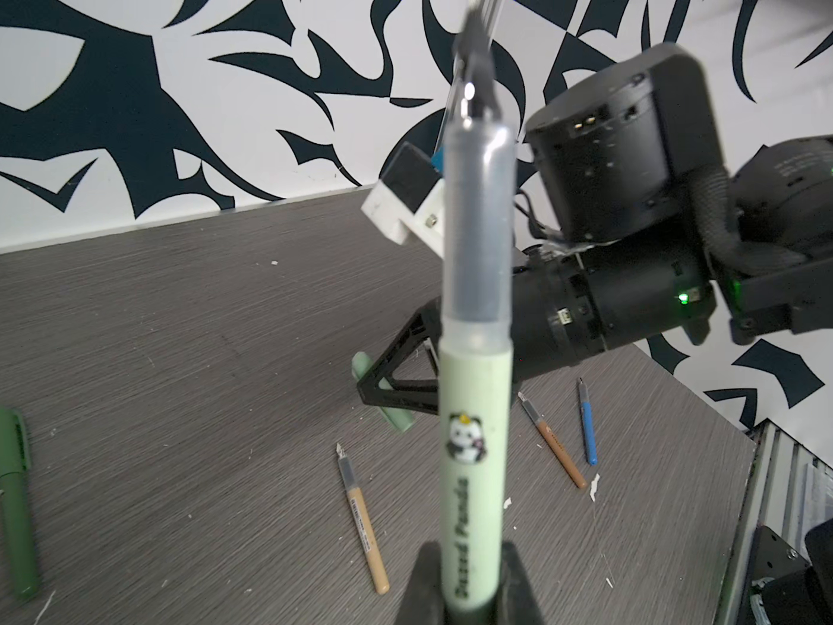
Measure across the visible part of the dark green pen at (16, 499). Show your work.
Real span ≈ 13.5 cm
Edges: (4, 407), (30, 598)
Span in the image = sqrt((30 - 4)^2 + (598 - 407)^2) = 193 px
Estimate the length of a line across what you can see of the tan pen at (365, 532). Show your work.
Real span ≈ 12.4 cm
Edges: (338, 444), (384, 592)
Span in the image = sqrt((384 - 338)^2 + (592 - 444)^2) = 155 px
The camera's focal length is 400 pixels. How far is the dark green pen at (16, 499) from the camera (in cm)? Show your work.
Depth = focal length * real span / span in the image = 400 * 13.5 / 193 = 28.0 cm
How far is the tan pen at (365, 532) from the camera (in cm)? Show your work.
Depth = focal length * real span / span in the image = 400 * 12.4 / 155 = 32.0 cm
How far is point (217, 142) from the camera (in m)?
0.51
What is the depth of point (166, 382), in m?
0.36
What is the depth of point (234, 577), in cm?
28.7
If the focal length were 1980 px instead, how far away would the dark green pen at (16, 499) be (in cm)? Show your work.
Depth = focal length * real span / span in the image = 1980 * 13.5 / 193 = 138.5 cm
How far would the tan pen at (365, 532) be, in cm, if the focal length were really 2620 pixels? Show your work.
Depth = focal length * real span / span in the image = 2620 * 12.4 / 155 = 209.6 cm
